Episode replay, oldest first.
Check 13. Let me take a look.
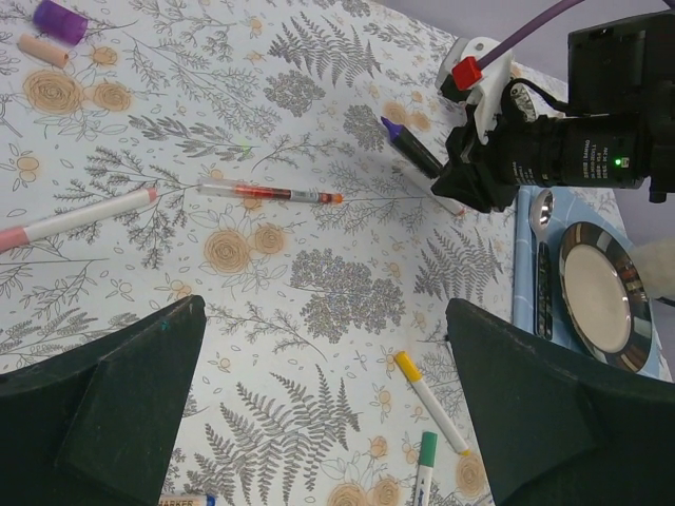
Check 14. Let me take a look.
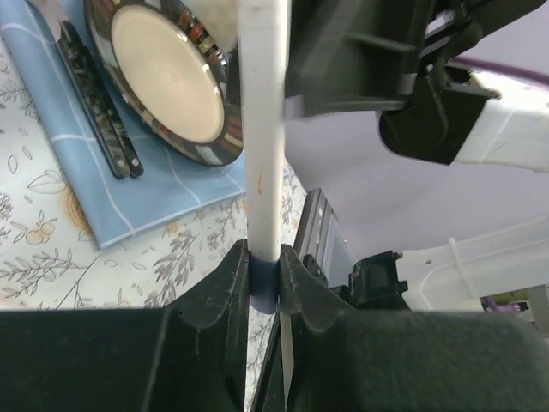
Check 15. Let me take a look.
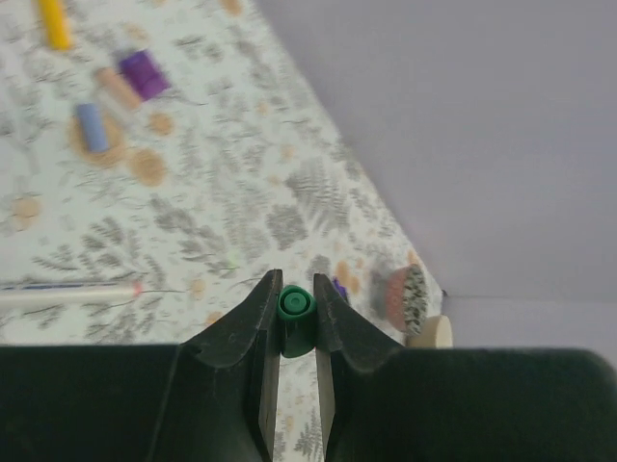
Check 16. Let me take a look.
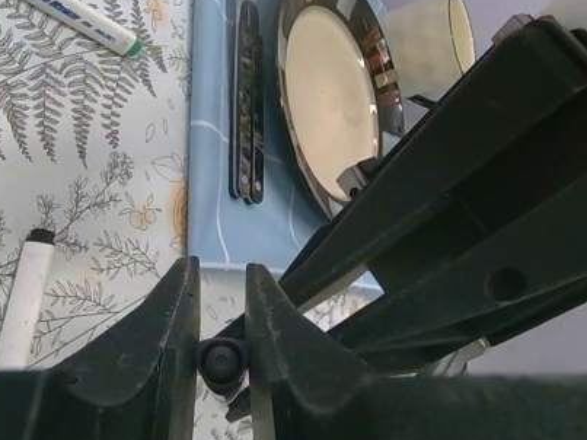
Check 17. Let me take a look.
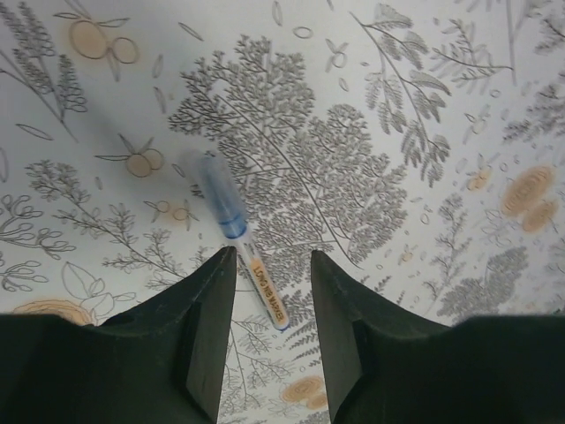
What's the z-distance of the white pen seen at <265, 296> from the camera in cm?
19.8
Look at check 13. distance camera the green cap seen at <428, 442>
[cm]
39.1
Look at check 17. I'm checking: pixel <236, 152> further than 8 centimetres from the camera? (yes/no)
yes
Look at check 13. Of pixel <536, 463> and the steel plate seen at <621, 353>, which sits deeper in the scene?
steel plate seen at <621, 353>
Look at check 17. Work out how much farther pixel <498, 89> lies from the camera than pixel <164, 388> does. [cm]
11.5
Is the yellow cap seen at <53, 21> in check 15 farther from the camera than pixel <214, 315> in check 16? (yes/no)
no
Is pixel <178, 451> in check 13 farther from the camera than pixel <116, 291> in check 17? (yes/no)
yes
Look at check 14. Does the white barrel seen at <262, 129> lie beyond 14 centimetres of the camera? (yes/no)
no
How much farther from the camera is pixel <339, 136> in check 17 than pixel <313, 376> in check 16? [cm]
8.5
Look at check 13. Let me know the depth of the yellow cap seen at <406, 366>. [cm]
40.3
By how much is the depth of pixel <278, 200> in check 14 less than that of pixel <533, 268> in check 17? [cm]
19.9
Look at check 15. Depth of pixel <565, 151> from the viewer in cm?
48.9
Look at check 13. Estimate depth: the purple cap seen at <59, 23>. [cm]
32.4
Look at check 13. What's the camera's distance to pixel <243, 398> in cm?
32.5
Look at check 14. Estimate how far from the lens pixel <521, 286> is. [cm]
33.6
